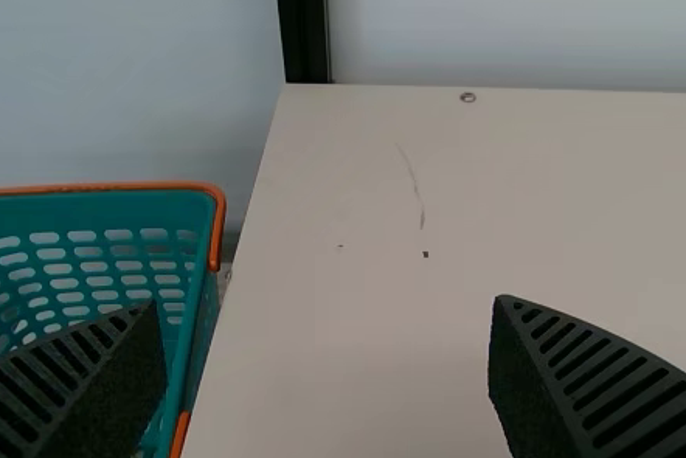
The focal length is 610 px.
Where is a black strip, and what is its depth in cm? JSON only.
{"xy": [300, 52], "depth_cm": 53.8}
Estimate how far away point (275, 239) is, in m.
0.413
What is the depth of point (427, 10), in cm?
54.6
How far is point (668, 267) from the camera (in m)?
0.397
